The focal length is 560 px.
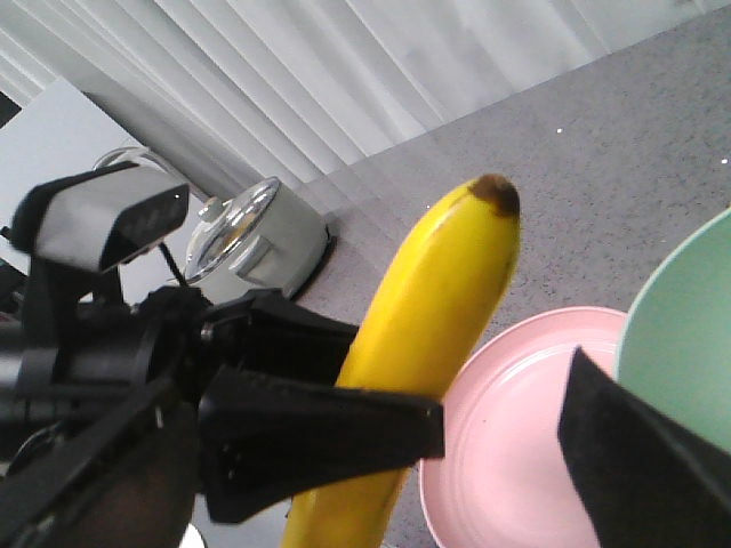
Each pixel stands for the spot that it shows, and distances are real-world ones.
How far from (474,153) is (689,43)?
28.9 cm

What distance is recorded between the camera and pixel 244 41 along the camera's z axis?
1.044 metres

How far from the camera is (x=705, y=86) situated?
21.17 inches

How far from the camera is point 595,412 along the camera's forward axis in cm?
9.9

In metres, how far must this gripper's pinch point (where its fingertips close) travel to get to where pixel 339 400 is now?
0.045

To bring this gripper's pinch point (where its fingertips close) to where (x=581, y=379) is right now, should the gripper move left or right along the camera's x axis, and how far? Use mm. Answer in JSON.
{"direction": "right", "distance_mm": 38}

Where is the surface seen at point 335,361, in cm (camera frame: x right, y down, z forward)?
(-1.1, 4.1, 23.1)

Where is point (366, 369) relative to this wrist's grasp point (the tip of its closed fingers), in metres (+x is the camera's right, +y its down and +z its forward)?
(-0.002, 0.000, 0.051)

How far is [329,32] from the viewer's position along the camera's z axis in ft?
3.063

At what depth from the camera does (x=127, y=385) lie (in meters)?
0.194

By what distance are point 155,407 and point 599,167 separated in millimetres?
560

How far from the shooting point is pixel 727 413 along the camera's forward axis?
28.3cm

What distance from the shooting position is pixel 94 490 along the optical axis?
0.080 metres

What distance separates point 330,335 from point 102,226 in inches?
3.74

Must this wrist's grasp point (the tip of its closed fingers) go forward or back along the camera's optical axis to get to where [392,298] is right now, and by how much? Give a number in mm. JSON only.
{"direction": "forward", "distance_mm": 45}

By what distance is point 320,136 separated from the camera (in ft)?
3.916

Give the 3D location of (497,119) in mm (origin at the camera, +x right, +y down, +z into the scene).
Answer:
(201, -210, 837)

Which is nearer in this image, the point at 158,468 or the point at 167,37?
the point at 158,468

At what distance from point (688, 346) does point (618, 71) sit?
489 mm

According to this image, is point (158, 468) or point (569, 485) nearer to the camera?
point (158, 468)

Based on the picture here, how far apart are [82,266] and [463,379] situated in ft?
1.091

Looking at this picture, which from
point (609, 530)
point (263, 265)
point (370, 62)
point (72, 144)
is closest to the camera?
point (609, 530)

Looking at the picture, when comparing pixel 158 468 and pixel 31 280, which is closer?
pixel 158 468

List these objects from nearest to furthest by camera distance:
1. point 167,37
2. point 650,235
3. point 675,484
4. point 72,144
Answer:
point 675,484 < point 650,235 < point 167,37 < point 72,144

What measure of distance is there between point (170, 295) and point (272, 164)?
1.186 meters

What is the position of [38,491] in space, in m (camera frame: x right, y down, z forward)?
(-0.043, 0.030, 0.074)

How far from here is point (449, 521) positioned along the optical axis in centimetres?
39.0
